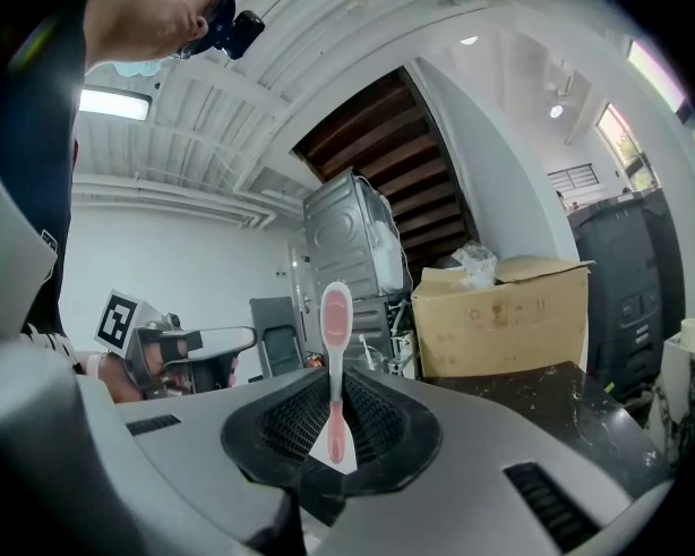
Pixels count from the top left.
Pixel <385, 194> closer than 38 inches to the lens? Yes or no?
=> No.
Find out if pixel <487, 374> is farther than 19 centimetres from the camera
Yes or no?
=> Yes.
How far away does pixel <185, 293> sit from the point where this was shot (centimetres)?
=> Maybe 146.1 centimetres.
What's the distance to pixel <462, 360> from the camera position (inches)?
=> About 17.0 inches.
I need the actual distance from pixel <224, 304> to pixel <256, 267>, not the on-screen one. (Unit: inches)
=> Close to 26.7 inches.
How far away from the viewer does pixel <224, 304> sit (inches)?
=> Roughly 70.2 inches from the viewpoint.
